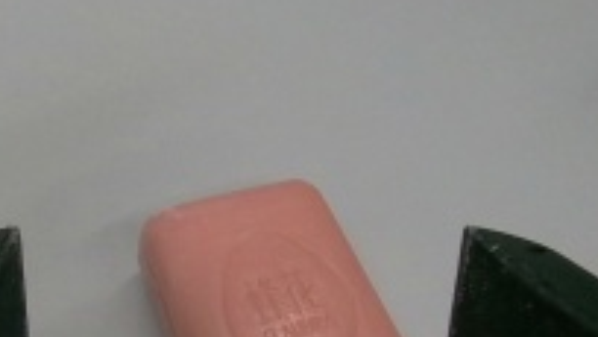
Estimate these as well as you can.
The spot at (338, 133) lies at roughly 9.4 in from the camera.
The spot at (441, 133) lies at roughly 9.9 in from the camera.
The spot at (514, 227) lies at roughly 9.0 in from the camera.
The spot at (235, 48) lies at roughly 10.0 in from the camera.
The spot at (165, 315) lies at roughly 6.1 in from the camera.
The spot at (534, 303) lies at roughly 3.5 in from the camera.
